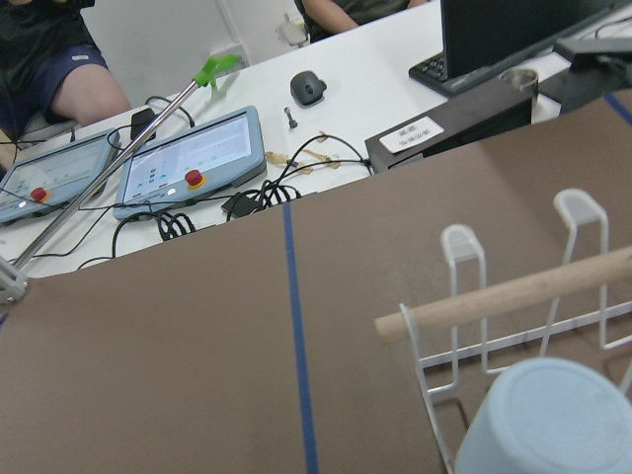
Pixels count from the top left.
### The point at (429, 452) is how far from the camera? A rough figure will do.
It's 13 in away.

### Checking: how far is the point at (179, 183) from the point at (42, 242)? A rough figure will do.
roughly 11 in

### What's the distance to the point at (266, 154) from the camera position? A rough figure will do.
About 33 in from the camera.

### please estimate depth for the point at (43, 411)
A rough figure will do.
I'd estimate 19 in.

